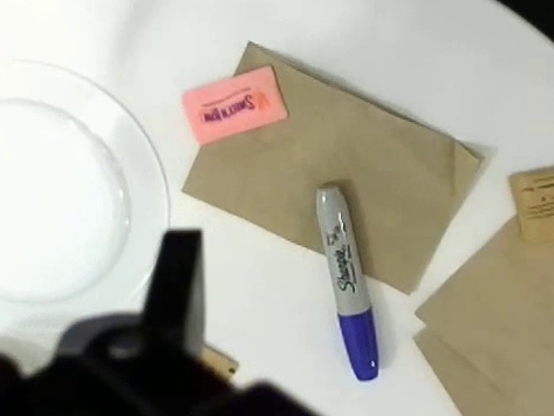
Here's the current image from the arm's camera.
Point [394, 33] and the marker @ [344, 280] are 6.3 inches apart.
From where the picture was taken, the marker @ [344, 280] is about 22.0 inches away.
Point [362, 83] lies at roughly 20.7 inches from the camera.
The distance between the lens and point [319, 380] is 23.5 inches.
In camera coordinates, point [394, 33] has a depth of 20.2 inches.
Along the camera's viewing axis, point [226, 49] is 20.6 inches out.
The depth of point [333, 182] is 21.5 inches.
